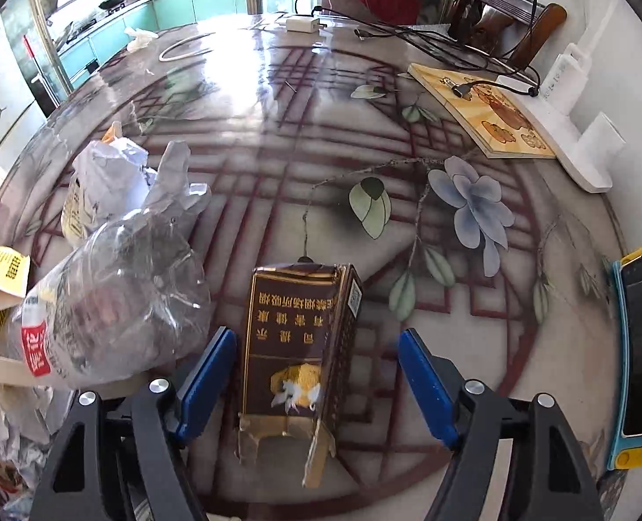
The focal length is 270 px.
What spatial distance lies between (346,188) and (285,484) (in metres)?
0.165

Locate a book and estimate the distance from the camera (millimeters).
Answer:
(484, 116), 208 millimeters

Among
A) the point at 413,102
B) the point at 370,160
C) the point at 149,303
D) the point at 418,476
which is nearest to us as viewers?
the point at 149,303

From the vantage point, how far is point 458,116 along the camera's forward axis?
20.5cm

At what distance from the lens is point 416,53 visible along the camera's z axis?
0.277m

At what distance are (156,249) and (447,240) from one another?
149 mm

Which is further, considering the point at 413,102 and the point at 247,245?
the point at 413,102

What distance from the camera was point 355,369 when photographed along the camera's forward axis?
118 millimetres

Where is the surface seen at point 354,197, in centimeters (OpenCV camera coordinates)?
(2.0, -3.7, 15.8)

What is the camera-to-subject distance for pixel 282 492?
0.294 feet

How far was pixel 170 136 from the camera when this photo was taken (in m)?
0.180

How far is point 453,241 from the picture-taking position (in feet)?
0.491

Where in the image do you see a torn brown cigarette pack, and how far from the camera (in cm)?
[298,345], 10.7 cm

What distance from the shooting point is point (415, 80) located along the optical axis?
0.235 m

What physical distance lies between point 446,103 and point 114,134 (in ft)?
0.928

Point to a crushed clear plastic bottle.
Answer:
(110, 311)

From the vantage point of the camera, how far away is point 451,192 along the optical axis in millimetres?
166

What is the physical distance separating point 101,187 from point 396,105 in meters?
0.230

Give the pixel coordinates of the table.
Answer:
(561, 363)

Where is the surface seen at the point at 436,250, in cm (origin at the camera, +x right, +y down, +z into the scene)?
(6.6, -0.6, 14.6)

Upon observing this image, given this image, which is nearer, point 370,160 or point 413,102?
point 370,160
